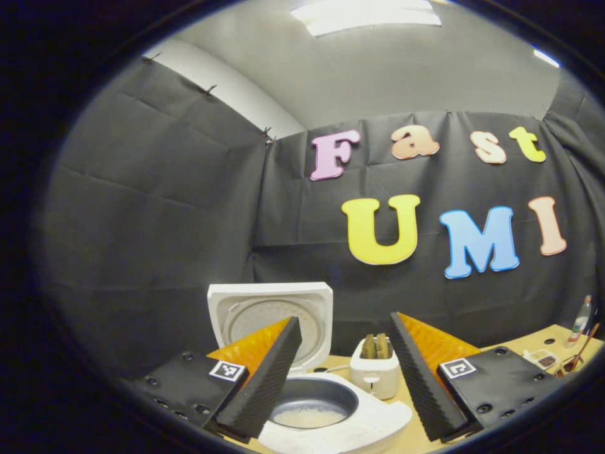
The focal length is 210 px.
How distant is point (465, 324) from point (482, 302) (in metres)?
0.13

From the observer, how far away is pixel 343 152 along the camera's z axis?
106.8 centimetres

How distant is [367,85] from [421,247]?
2717 millimetres

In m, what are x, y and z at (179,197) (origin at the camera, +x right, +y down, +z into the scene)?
(-0.589, -0.155, 0.818)

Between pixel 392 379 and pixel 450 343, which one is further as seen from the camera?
pixel 392 379

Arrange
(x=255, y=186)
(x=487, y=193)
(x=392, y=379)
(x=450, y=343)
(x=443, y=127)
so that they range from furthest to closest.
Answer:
(x=255, y=186)
(x=443, y=127)
(x=487, y=193)
(x=392, y=379)
(x=450, y=343)

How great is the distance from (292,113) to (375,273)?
3.49 m

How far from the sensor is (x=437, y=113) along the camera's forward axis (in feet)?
2.64

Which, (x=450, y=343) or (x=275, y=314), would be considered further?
(x=275, y=314)

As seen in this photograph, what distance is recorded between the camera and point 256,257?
1.17m

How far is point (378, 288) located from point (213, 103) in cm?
155.0

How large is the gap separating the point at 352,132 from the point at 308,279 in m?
0.98

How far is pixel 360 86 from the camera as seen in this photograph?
2.11 metres

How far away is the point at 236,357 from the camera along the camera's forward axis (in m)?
0.09

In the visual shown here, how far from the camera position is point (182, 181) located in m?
0.83

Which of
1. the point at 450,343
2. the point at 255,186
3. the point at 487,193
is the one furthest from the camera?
the point at 255,186

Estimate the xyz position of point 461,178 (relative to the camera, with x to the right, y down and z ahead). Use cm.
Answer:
(70.5, -26.1, 67.7)

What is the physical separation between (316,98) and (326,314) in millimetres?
3393

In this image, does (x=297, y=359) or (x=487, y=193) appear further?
(x=487, y=193)

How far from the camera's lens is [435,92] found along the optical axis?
63.07 inches

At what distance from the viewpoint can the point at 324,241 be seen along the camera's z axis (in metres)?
0.97

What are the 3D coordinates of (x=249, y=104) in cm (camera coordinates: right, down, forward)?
(-87.7, -200.9, 237.4)

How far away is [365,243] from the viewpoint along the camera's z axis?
85.3 centimetres
